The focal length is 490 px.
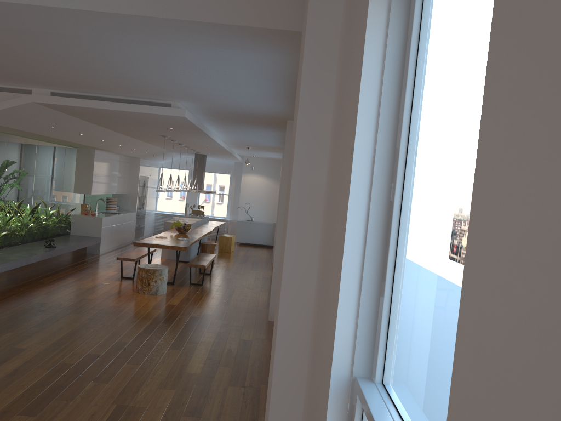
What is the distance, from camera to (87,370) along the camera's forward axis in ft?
14.3

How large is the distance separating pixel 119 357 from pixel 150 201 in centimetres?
1013

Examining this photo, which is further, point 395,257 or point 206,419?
point 206,419

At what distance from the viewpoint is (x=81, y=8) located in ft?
8.44

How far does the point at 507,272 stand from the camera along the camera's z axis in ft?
1.18

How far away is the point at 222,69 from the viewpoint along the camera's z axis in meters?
3.95

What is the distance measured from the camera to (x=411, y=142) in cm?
110

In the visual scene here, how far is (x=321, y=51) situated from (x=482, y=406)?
1570 millimetres

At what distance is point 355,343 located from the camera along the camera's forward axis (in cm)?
118

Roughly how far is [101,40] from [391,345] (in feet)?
10.4

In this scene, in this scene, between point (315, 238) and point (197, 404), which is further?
point (197, 404)

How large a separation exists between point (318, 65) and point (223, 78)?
268cm

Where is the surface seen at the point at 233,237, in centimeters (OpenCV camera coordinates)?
(-126, 72, 1310)

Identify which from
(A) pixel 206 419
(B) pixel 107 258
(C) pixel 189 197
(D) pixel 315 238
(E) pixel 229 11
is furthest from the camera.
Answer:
(C) pixel 189 197

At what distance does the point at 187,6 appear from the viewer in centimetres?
258

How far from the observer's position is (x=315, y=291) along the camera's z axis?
1.76 metres

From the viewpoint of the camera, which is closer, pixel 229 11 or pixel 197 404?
pixel 229 11

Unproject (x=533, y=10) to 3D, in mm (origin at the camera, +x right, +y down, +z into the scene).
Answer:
(186, -147, 357)

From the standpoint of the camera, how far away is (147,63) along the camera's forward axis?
401cm

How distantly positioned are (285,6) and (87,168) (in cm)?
901

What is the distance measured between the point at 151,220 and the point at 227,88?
1077 cm

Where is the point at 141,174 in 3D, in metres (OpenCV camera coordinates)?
(-3.81, -1.00, 13.29)

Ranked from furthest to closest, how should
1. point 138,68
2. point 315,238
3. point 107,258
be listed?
point 107,258 → point 138,68 → point 315,238
